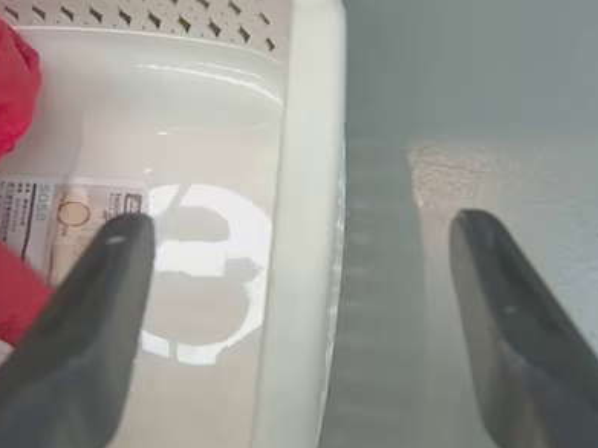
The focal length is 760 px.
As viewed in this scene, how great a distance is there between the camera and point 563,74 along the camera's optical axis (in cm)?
26.6

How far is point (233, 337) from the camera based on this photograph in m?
0.269

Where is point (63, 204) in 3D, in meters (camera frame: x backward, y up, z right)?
(-0.292, 0.008, -0.089)

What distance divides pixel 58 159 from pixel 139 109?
0.038m

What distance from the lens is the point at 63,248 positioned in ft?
0.932

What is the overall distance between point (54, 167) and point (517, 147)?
0.175 meters

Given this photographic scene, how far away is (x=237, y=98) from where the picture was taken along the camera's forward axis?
0.276 meters

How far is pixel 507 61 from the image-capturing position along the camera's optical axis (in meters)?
0.272

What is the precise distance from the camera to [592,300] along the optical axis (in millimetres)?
254

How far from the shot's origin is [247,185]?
0.274 m

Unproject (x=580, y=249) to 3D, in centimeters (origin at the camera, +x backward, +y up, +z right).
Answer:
(-25.8, -0.9, 9.7)

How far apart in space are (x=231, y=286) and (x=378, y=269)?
5.4cm

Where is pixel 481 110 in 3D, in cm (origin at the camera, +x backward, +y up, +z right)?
(-27.4, 4.2, 6.7)

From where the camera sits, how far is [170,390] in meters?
0.271

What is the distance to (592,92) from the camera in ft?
0.860
